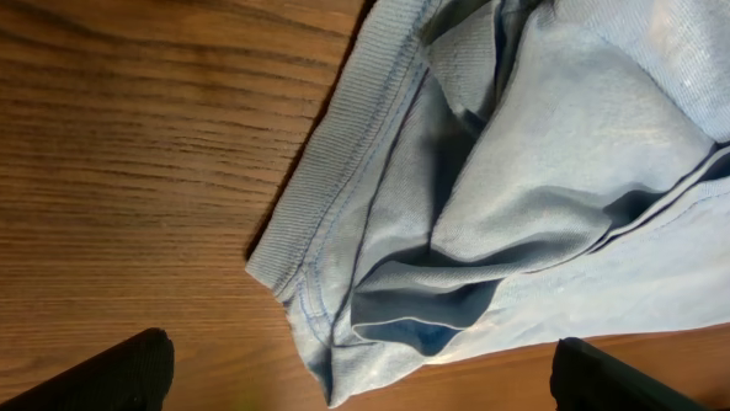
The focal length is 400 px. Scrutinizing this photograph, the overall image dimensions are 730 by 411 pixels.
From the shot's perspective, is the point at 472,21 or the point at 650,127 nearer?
the point at 472,21

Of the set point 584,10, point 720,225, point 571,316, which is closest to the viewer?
point 584,10

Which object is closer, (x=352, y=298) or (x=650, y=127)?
(x=650, y=127)

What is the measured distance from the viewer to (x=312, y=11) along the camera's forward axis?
0.106 meters

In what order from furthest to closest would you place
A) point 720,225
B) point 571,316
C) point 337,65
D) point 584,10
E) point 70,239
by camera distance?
point 571,316 > point 720,225 > point 70,239 > point 337,65 > point 584,10

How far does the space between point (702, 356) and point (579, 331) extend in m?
0.196

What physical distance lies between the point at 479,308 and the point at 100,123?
0.484 ft

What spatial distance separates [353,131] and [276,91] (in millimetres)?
28

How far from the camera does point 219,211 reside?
0.473 ft

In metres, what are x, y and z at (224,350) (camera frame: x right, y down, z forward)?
(-0.072, 0.074, 0.203)

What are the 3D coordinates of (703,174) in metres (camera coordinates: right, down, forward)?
(0.129, -0.012, 0.150)

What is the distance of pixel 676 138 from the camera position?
135 millimetres

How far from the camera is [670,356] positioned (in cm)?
33.1

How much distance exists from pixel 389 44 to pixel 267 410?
0.238m

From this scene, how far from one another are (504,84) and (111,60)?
0.337ft

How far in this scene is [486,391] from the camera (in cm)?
30.5

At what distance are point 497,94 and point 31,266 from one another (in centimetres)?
17.0

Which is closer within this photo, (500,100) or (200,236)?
(500,100)

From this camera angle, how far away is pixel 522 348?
0.872 feet

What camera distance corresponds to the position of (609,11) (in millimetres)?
99

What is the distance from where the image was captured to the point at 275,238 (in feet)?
0.509

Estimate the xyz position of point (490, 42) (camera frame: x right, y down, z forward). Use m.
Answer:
(0.031, -0.040, 0.097)

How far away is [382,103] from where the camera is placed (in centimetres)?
12.8
